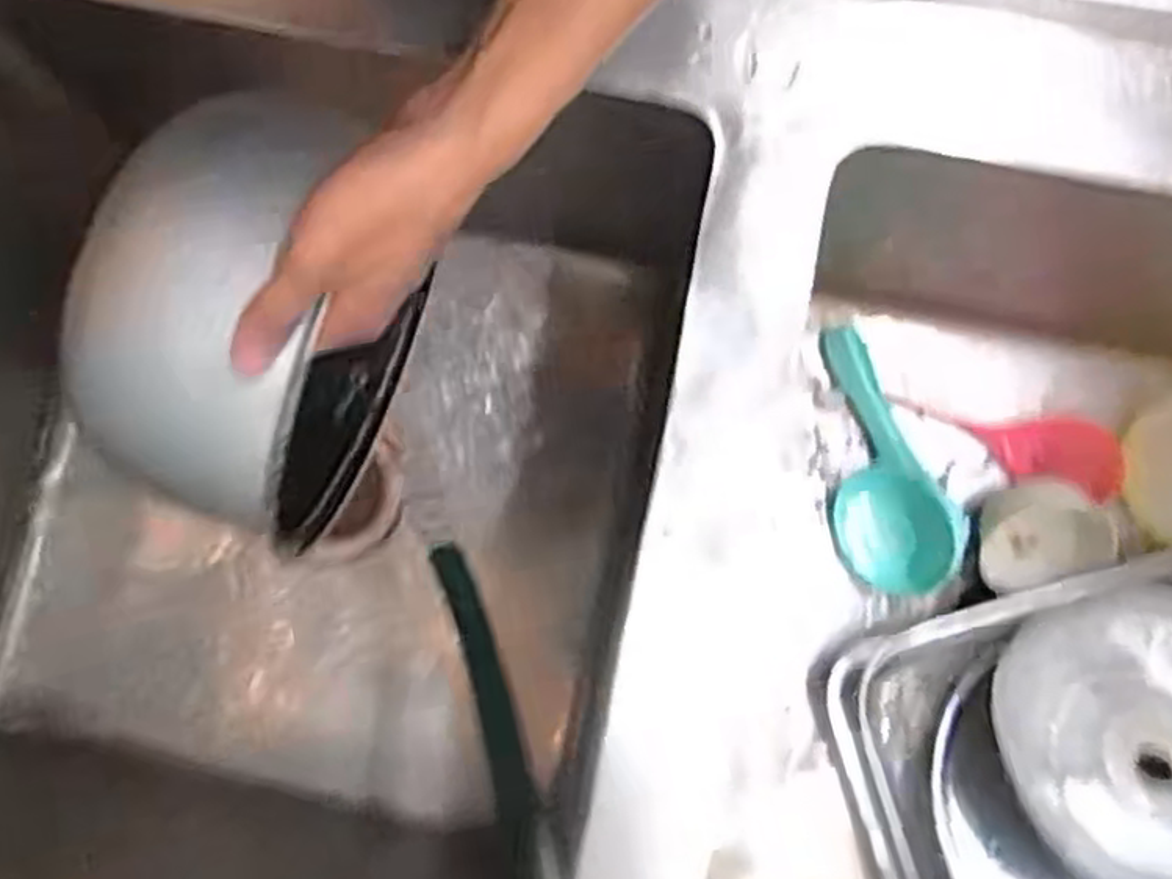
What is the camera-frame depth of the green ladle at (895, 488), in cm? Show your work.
Edges: (819, 330), (961, 574)
True span across the view ≈ 20.9 cm
Apparent span = √((961 − 819)² + (574 − 330)²) = 282 px
Focal length ≈ 1060 px
Distance from the camera = focal length × true span / apparent span = 1060 × 20.9 / 282 = 78.6 cm
